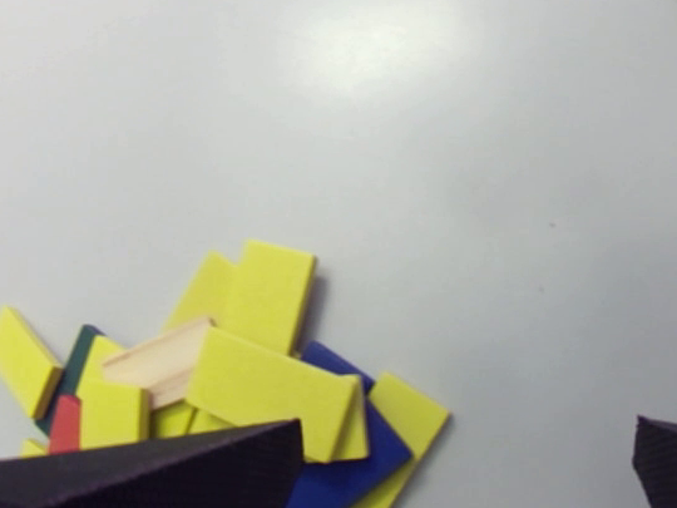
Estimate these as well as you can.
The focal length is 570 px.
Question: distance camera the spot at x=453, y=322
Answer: 154 mm

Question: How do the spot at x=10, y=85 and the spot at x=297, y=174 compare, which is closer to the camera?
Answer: the spot at x=297, y=174

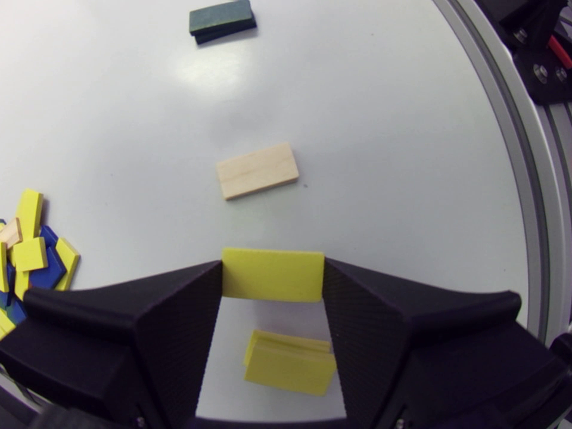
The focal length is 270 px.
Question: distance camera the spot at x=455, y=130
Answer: 142 mm

